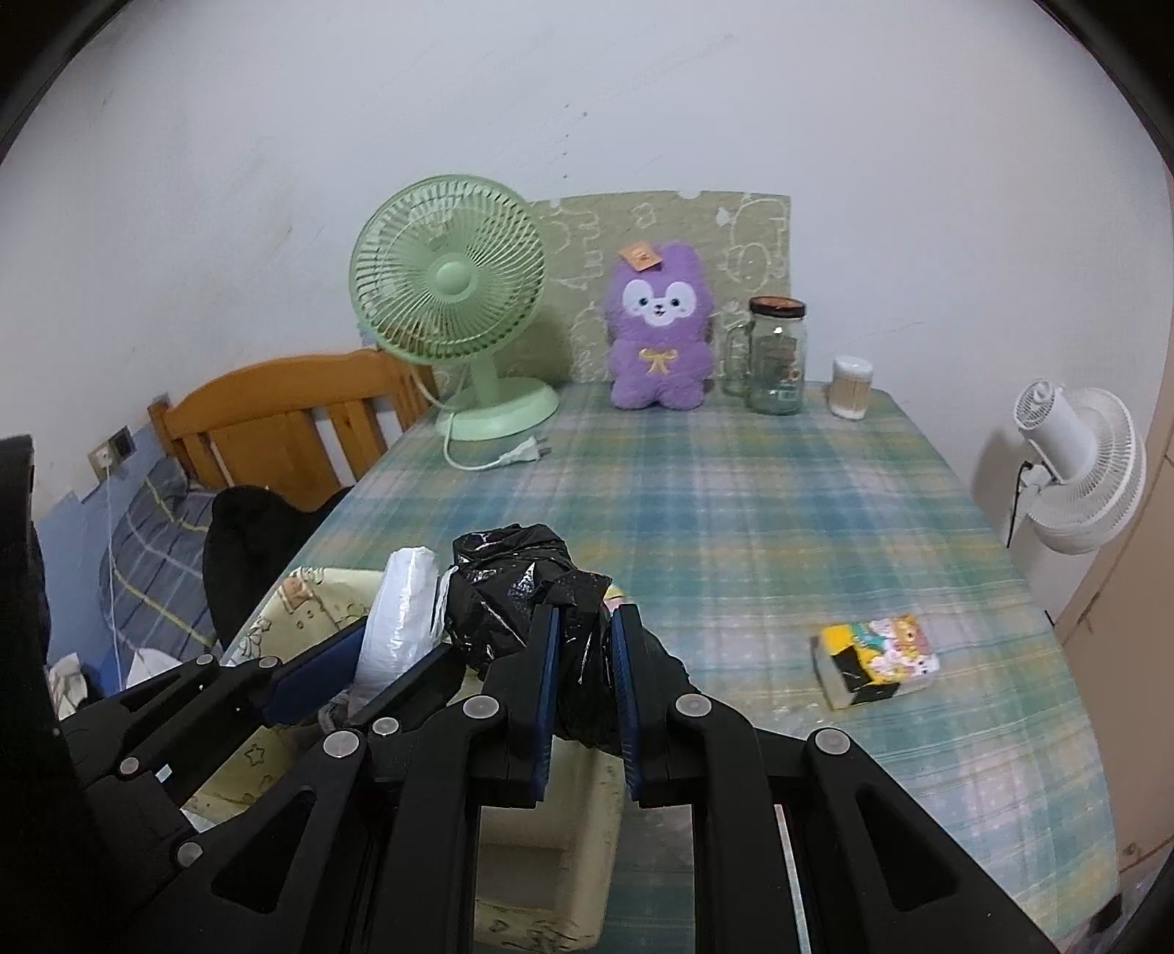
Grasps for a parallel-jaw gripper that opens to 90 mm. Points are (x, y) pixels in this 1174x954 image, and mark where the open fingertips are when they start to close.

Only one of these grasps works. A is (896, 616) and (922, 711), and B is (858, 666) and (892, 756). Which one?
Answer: A

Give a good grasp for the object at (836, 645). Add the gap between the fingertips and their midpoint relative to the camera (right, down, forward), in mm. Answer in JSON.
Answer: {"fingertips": [[867, 616], [911, 717]], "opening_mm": 84, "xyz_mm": [197, 102, 229]}

